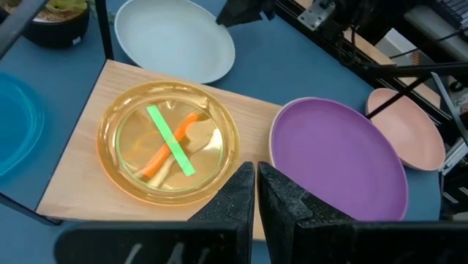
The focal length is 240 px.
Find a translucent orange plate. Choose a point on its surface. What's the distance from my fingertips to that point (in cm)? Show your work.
Where the fingertips would meet: at (257, 175), depth: about 11.0 cm
Translucent orange plate: at (164, 116), depth: about 29.5 cm
Forward = object depth - fingertip depth = 29.5 - 11.0 = 18.5 cm
Right of the fingertips: about -9.9 cm
Down from the fingertips: about -4.1 cm
Distance = sqrt(forward^2 + right^2 + down^2) = sqrt(18.5^2 + (-9.9)^2 + (-4.1)^2) = 21.4 cm
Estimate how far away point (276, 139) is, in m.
0.30
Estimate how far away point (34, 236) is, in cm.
23.3
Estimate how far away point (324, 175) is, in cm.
32.2
